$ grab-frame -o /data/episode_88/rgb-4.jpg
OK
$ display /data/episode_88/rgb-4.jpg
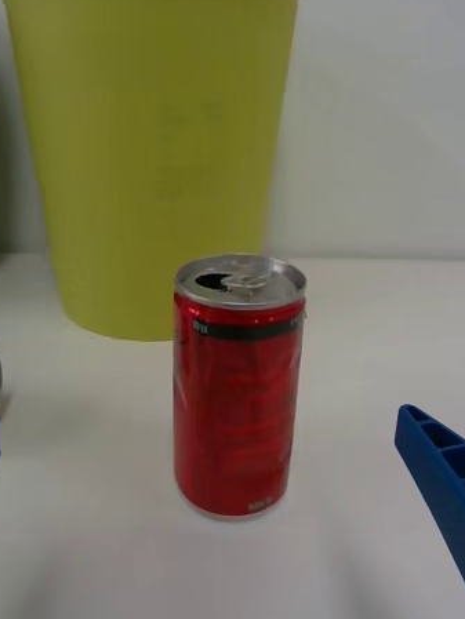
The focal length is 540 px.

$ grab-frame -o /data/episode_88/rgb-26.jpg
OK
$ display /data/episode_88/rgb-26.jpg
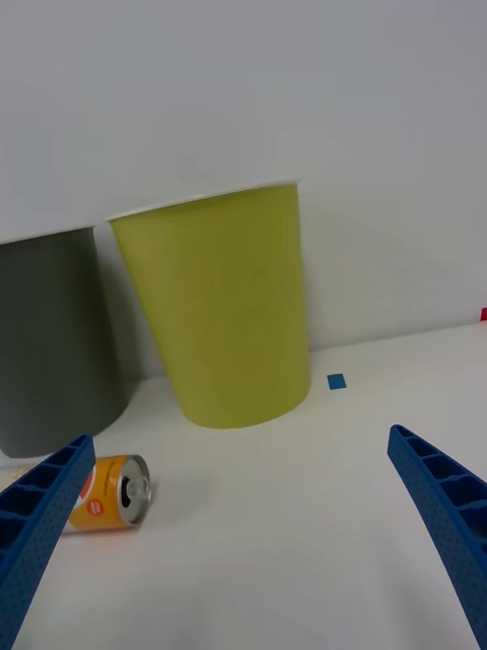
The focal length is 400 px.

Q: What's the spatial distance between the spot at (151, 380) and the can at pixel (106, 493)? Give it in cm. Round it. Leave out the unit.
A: 30
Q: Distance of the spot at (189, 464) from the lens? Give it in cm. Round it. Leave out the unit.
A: 37
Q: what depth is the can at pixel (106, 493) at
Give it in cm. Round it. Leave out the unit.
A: 28
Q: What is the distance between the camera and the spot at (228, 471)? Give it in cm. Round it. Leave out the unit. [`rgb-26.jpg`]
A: 35
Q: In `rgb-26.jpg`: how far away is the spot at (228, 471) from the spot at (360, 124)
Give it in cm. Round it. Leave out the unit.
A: 42
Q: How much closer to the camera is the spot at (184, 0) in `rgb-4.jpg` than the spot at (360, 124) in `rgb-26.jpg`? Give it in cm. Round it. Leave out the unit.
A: 19
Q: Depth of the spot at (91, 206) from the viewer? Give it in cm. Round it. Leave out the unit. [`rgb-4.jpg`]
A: 34
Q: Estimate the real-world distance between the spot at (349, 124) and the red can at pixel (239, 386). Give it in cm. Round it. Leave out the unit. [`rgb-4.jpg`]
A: 36
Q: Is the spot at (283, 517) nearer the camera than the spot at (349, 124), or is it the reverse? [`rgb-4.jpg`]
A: spot at (283, 517)
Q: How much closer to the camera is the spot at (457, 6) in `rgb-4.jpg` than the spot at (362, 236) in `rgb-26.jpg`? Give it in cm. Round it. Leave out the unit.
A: 7
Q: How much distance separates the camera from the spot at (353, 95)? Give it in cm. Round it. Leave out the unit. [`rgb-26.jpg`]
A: 46
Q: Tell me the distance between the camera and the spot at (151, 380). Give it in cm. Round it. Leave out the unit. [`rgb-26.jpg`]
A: 58
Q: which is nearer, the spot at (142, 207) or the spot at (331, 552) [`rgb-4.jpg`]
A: spot at (331, 552)
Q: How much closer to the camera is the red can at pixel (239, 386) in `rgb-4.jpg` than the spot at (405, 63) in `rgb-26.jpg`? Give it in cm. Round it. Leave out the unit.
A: 24
